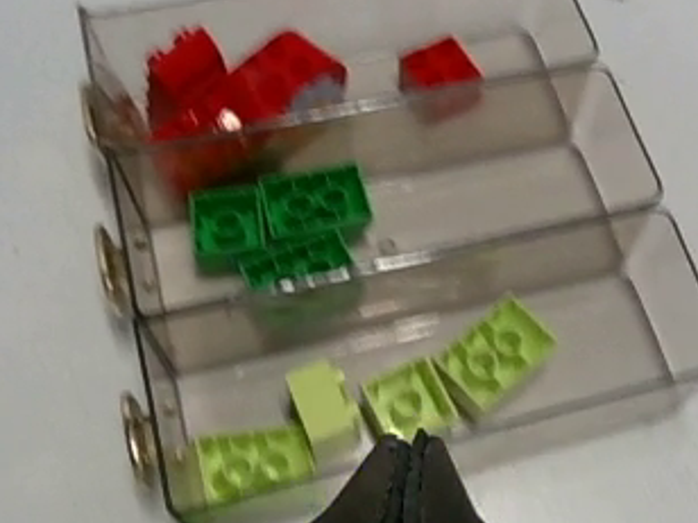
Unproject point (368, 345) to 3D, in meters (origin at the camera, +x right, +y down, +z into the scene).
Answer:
(0.009, 0.039, 0.410)

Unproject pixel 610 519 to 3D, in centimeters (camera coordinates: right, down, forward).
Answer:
(11.3, 11.2, 36.7)

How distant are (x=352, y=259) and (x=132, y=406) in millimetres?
128

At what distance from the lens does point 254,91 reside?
1.376 ft

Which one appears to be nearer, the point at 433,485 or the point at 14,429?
the point at 433,485

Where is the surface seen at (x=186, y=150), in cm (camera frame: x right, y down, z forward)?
(-6.8, -4.7, 39.7)

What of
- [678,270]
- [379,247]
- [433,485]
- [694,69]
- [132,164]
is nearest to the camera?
[433,485]

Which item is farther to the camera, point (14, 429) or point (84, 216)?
point (84, 216)

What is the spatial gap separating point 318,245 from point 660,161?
7.38 inches

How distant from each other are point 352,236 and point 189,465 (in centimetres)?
13.2

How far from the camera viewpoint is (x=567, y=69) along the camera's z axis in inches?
16.09

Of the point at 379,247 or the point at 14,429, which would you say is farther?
the point at 379,247

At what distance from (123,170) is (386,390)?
147mm

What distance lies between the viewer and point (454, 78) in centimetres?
45.5

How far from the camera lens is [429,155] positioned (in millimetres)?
440

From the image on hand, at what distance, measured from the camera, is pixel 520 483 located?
0.377 meters

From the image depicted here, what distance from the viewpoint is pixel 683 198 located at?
0.445 meters

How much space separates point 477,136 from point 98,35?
181 mm

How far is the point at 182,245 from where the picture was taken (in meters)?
0.438

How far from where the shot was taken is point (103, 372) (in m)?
0.409

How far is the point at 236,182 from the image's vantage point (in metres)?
0.425

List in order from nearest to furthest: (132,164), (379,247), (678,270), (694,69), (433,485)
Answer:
(433,485)
(678,270)
(132,164)
(379,247)
(694,69)

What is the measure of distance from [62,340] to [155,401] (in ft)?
0.325
